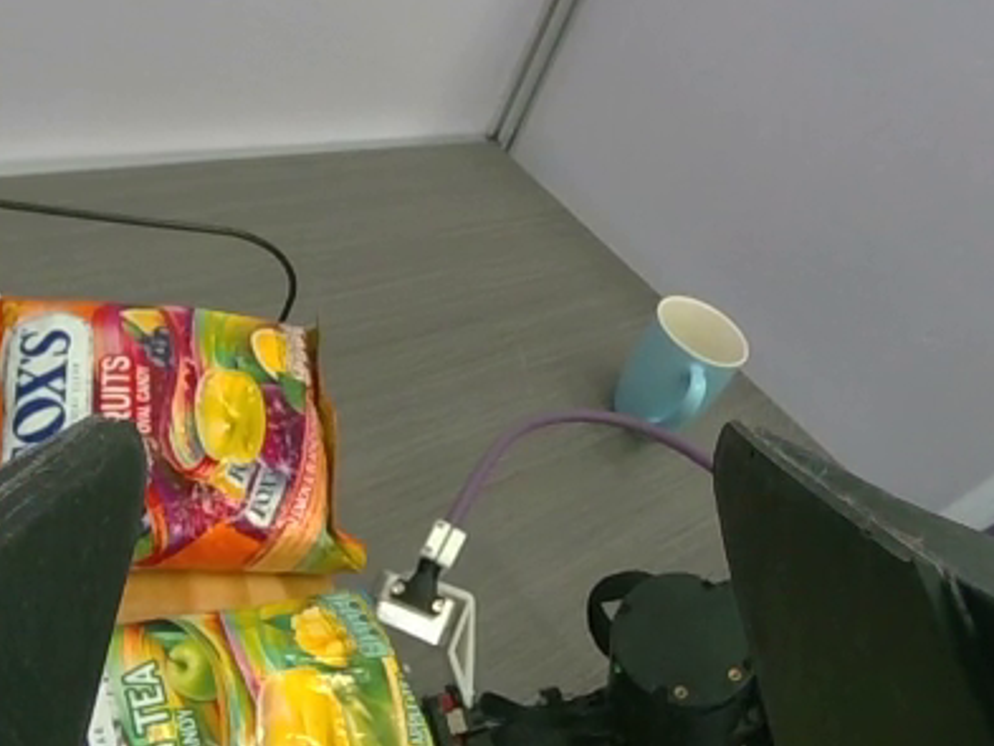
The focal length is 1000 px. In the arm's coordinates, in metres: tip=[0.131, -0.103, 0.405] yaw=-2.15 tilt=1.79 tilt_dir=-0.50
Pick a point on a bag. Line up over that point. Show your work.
Bag: at (221, 388)
Going straight down, the gripper lands: below the picture
Offset right in the picture ~ -0.027 m
Offset up in the picture ~ 0.208 m
Picture right, in the arm's axes = (cos(yaw), sin(yaw)) = (cos(-2.15), sin(-2.15)) = (-0.547, -0.837)
Picture up, in the arm's axes = (-sin(yaw), cos(yaw)) = (0.837, -0.547)
Move = offset right * picture right + offset up * picture up = -0.027 * (-0.547, -0.837) + 0.208 * (0.837, -0.547) = (0.189, -0.091) m
Target = tip + move = (0.131, -0.103) + (0.189, -0.091) = (0.320, -0.194) m
Distance to move = sqrt(0.189**2 + (-0.091)**2) = 0.210 m
Lined up before moving (within 0.02 m)? 0.210 >= 0.02, so no
